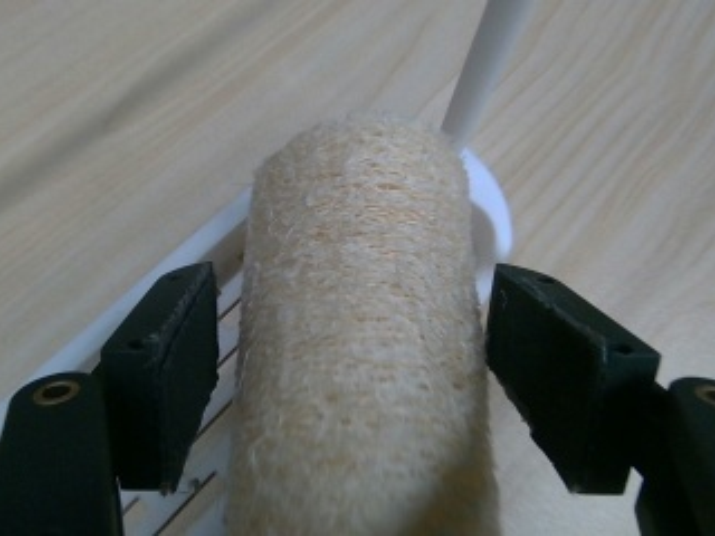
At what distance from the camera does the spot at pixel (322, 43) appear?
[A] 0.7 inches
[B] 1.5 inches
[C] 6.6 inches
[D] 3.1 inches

C

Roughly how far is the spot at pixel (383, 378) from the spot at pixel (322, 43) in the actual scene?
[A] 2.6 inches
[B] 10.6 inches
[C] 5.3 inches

C

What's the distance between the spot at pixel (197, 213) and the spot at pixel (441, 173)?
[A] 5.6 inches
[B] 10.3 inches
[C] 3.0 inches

C

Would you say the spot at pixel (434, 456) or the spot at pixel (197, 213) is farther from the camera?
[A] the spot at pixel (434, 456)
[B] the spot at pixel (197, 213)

B

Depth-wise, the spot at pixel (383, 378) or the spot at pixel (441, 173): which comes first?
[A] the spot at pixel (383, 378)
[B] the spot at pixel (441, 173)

A

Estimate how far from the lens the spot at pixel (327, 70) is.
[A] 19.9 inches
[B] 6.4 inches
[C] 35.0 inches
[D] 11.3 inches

B

